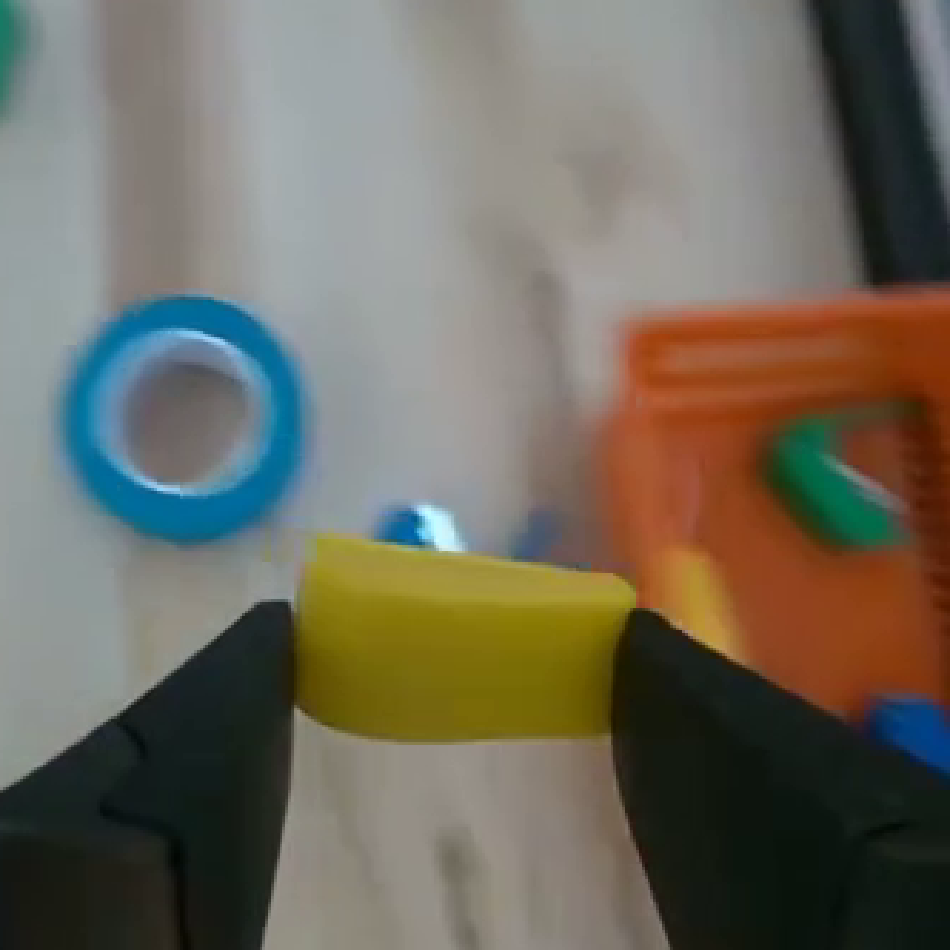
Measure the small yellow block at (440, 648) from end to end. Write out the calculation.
True span ≈ 3.4 cm
Edge pixels: (299, 629), (613, 672)
Span in the image = √((613 - 299)² + (672 - 629)²) = 317 px
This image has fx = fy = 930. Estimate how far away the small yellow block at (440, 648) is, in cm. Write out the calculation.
Distance = focal length × true span / span in the image = 930 × 3.4 / 317 = 10.0 cm
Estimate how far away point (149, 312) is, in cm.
23.6
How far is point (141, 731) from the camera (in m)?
0.07
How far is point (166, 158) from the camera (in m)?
0.27
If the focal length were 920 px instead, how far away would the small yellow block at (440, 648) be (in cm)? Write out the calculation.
Distance = focal length × true span / span in the image = 920 × 3.4 / 317 = 9.9 cm
